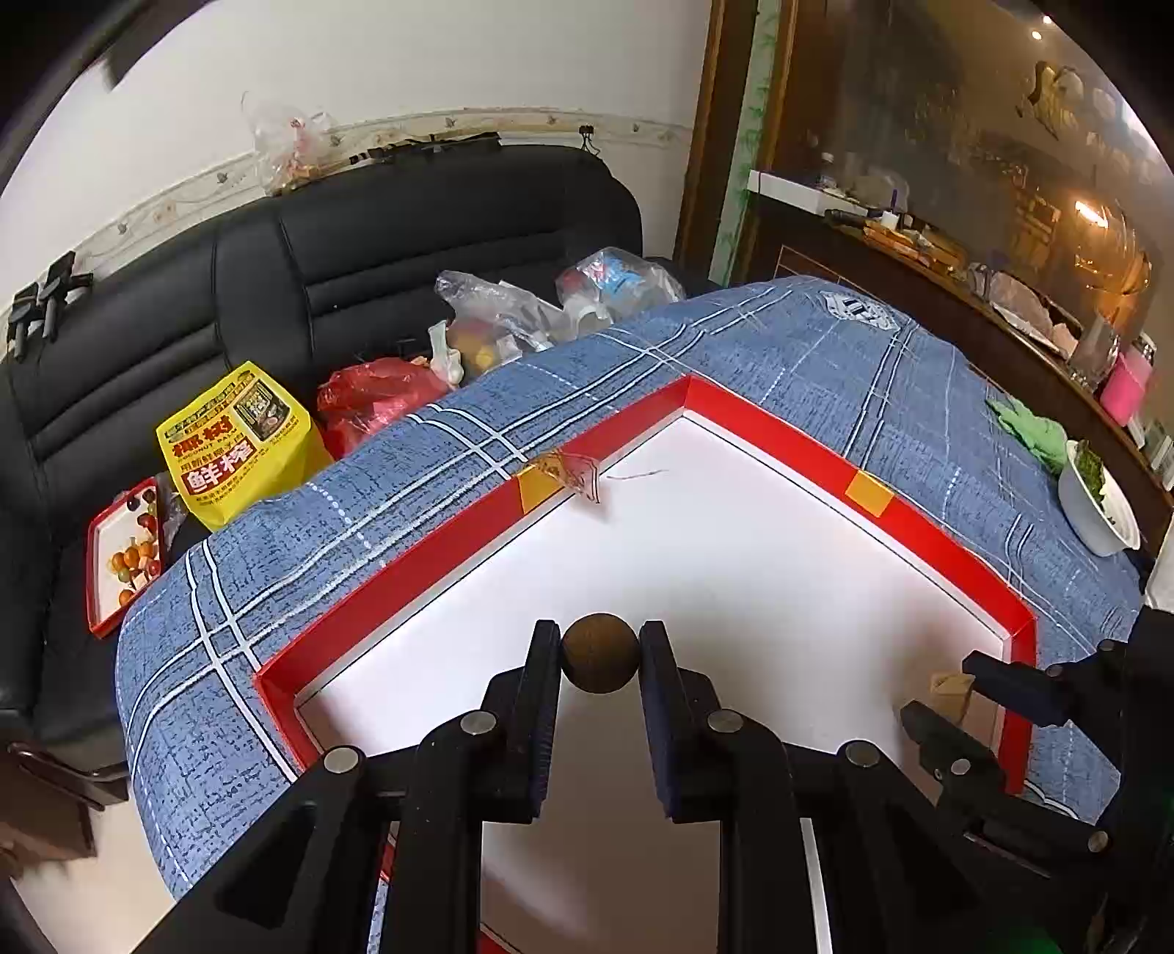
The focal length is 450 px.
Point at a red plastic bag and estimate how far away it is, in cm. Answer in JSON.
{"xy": [371, 399], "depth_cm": 59.3}
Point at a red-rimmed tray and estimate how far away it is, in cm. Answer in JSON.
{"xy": [771, 439], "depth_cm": 23.7}
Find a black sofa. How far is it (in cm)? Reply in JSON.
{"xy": [331, 256], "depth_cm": 69.2}
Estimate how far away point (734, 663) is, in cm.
16.2
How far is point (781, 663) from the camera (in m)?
0.163
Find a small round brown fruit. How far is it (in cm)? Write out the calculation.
Position in the image: (600, 654)
Opposite edges: (599, 613), (602, 694)
Size in pixels = √((602 − 599)² + (694 − 613)²) = 81 px
Actual size ≈ 2.1 cm
Depth = focal length × actual size ÷ size in pixels = 450 × 2.1 ÷ 81 = 11.7 cm
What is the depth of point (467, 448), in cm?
21.5
